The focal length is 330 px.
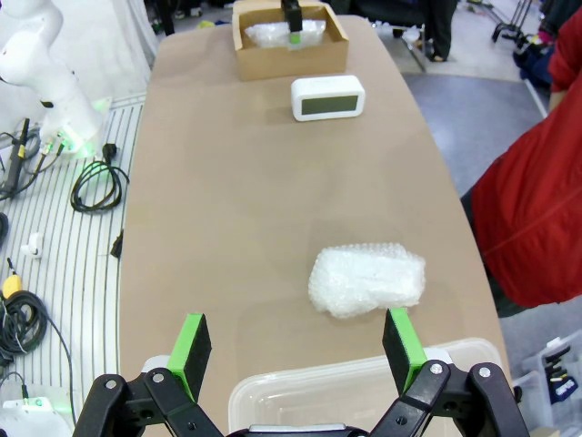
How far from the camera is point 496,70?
2.196m

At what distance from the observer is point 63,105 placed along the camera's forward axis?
0.662 metres

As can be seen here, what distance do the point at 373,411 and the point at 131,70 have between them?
209.0 centimetres

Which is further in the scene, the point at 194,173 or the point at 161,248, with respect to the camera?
the point at 194,173

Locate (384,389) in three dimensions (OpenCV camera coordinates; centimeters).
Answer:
(12.9, 23.1, 41.3)

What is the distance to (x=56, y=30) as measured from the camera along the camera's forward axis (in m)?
0.519

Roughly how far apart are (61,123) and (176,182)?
1.508ft

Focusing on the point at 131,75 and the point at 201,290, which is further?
the point at 131,75

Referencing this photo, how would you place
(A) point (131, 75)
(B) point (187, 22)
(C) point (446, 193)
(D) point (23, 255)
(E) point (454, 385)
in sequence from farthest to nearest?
(B) point (187, 22)
(A) point (131, 75)
(D) point (23, 255)
(C) point (446, 193)
(E) point (454, 385)

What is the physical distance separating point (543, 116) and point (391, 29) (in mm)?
1435

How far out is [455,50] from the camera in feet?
7.470

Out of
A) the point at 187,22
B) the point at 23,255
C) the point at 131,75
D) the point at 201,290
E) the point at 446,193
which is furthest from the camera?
the point at 187,22

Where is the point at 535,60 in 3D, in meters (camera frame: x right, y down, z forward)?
(2.068, -1.391, 2.018)

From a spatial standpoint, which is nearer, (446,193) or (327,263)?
(327,263)

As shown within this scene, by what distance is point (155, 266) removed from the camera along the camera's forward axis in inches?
19.62

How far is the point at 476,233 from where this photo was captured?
69.6 cm

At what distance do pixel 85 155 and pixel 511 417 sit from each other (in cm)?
96.5

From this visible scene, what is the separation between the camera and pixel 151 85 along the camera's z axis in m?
0.702

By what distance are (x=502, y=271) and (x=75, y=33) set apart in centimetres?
217.7

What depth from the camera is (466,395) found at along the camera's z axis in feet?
0.273

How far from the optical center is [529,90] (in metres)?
2.110

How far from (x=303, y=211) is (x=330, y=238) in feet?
0.207

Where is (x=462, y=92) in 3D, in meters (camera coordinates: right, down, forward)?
(1.215, -0.939, 2.021)
